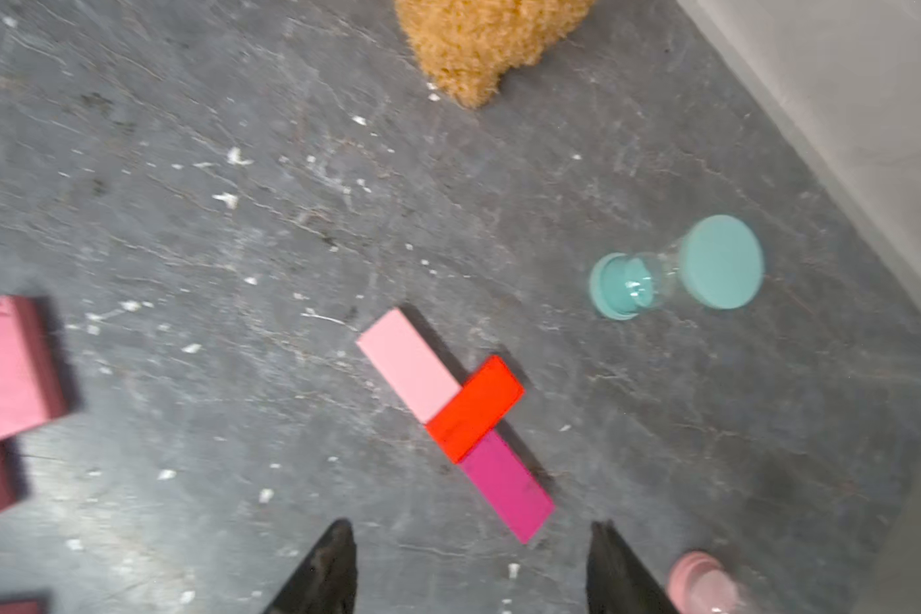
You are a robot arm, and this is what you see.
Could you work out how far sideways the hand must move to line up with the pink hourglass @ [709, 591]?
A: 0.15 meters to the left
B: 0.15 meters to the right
B
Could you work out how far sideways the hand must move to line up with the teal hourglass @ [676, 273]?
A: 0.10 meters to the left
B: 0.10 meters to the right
B
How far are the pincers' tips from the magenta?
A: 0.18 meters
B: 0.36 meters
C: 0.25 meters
A
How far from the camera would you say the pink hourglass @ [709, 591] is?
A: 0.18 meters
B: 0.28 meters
B
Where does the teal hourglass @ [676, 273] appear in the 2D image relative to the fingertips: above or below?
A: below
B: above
B
